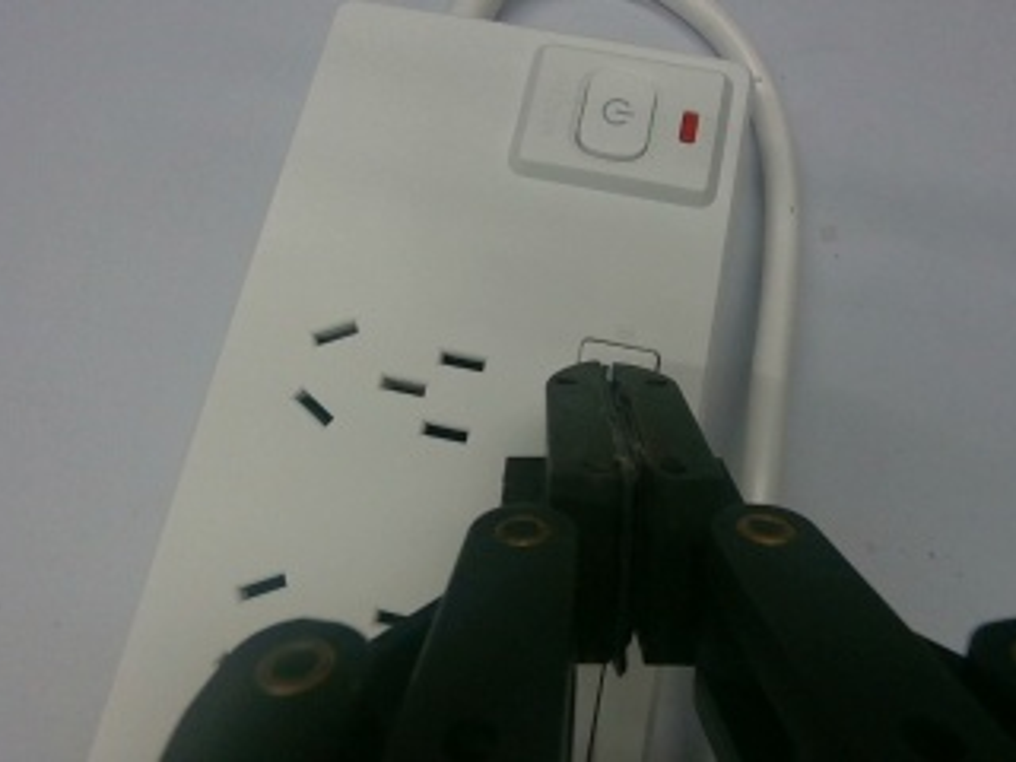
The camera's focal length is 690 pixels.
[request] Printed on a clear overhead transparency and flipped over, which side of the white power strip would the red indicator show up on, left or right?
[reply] Left.
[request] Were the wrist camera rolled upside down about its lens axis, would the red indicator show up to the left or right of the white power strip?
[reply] Left.
